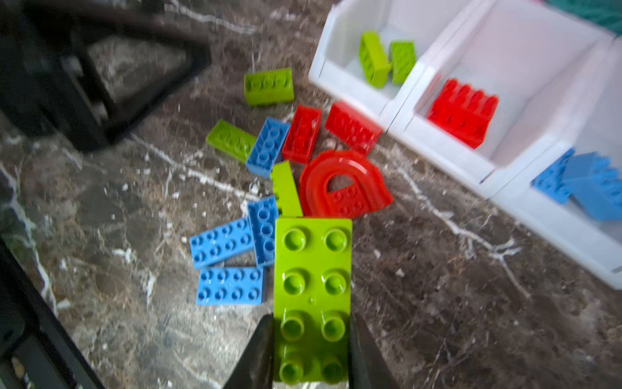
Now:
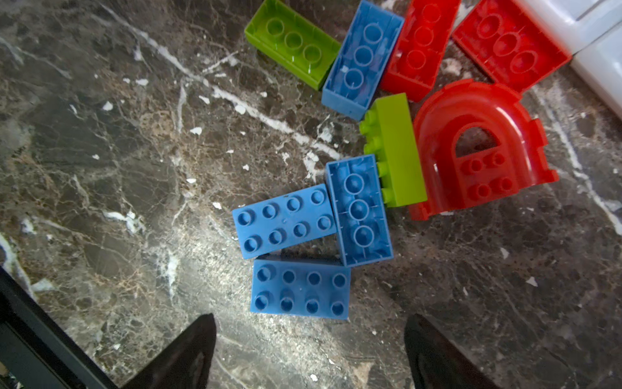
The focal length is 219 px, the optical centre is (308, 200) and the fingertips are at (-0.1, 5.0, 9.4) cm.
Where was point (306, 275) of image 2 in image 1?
[232, 275]
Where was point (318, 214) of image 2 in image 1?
[241, 234]
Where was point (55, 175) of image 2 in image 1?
[86, 230]
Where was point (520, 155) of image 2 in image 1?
[368, 188]
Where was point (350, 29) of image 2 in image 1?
[261, 132]
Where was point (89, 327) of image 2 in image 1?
[88, 333]
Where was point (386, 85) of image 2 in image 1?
[282, 157]
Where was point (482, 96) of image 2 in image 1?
[342, 158]
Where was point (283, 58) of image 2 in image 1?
[228, 150]
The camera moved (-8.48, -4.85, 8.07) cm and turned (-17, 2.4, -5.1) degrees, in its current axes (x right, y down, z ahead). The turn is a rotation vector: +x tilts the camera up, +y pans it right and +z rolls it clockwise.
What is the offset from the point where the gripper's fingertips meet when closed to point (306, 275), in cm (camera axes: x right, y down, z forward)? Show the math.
Same point in image 1: (232, 275)
Lens distortion: small
With the camera's turn undone = (232, 275) rotated by (17, -2.4, 5.1) degrees = (222, 201)
Parallax in x = 222 - 306 = -84 px
Pixels from centre = 222 - 308 = -86 px
Depth = (focal length * move right - pixels from centre * move ahead) / parallax = (219 * (-8.48) - (-86) * 8.07) / (-84) = (-1857.12 - (-694.02)) / (-84) = -1163.1 / (-84) = 13.8 cm
Right of the camera ~ -0.1 cm
Down from the camera ~ 4.5 cm
Offset = (right, down, depth) - fingertips = (-0.1, 4.5, 13.8) - (-0.1, 5.0, 9.4) = (0.0, -0.5, 4.4) cm
Between the fingers? no
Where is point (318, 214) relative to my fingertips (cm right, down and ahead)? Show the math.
Same point in image 1: (241, 234)
Lens distortion: small
With the camera's turn undone = (241, 234) rotated by (17, -2.4, 5.1) degrees = (231, 162)
Parallax in x = 231 - 318 = -87 px
Pixels from centre = 231 - 308 = -77 px
Depth = (focal length * move right - pixels from centre * move ahead) / parallax = (219 * (-8.48) - (-77) * 8.07) / (-87) = (-1857.12 - (-621.39)) / (-87) = -1235.73 / (-87) = 14.2 cm
Right of the camera = (x - centre x) * depth / focal length = (318 - 308) * 14.2 / 219 = 0.6 cm
Down from the camera = (y - centre y) * depth / focal length = (214 - 200) * 14.2 / 219 = 0.9 cm
Offset = (right, down, depth) - fingertips = (0.6, 0.9, 14.2) - (-0.1, 5.0, 9.4) = (0.7, -4.1, 4.8) cm
Between the fingers? no
